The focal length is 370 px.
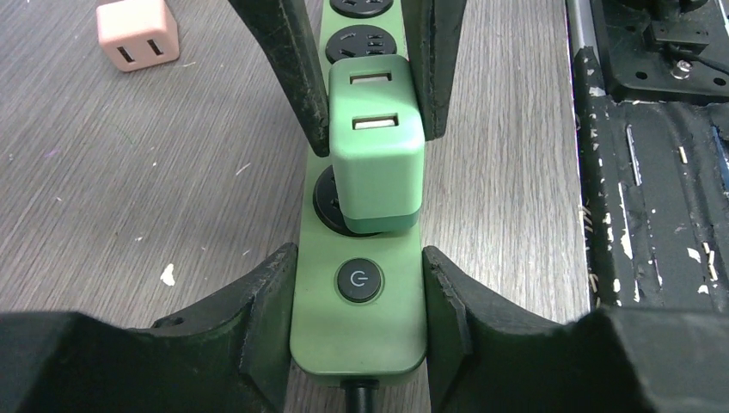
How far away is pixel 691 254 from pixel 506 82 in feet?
0.420

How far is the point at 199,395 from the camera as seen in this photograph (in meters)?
0.063

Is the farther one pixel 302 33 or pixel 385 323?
pixel 385 323

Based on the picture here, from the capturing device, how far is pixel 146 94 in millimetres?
229

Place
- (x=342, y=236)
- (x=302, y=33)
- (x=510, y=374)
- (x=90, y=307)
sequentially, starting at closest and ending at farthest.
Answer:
1. (x=510, y=374)
2. (x=302, y=33)
3. (x=342, y=236)
4. (x=90, y=307)

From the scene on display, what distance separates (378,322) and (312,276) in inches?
1.10

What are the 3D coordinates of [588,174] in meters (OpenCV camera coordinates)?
(0.118, -0.018, 0.195)

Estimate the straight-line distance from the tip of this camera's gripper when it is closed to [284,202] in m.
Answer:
0.059

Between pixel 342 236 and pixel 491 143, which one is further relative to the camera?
pixel 491 143

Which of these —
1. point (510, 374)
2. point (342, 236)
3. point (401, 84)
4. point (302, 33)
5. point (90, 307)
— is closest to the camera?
point (510, 374)

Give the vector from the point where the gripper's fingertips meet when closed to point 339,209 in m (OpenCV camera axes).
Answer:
(-0.007, -0.018, -0.009)

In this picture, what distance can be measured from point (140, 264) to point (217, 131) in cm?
8.3

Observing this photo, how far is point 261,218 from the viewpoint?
0.186m

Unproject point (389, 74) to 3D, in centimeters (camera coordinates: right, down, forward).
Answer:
(0.8, -4.0, 11.0)

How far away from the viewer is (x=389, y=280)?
129 mm

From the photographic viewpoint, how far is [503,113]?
212mm

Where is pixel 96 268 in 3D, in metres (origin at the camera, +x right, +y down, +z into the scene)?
(-0.129, 0.028, 0.177)

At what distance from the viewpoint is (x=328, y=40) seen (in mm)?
177

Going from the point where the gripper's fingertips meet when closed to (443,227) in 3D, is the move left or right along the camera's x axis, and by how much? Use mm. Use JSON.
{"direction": "right", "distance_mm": 41}

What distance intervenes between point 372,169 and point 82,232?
0.169m

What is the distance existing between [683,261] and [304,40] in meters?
0.189

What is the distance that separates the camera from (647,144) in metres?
0.197

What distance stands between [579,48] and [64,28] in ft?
1.157

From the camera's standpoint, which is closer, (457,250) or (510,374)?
(510,374)

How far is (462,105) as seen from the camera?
8.46 inches

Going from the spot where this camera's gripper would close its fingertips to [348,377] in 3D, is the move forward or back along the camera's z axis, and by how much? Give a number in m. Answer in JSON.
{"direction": "back", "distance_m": 0.032}

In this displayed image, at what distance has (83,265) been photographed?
7.00 inches
